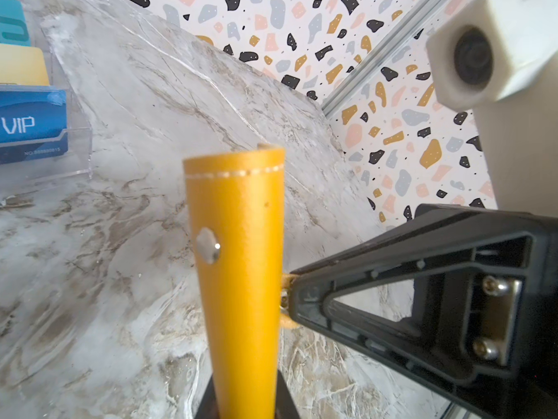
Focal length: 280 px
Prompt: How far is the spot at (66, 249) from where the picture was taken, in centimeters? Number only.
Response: 20.5

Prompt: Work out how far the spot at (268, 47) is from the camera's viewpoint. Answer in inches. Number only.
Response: 25.7

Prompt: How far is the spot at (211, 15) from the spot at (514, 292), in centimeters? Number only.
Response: 61.4

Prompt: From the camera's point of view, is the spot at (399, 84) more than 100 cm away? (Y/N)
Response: N

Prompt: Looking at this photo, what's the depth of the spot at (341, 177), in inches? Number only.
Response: 26.9

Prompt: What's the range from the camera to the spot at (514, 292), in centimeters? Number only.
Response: 9.9

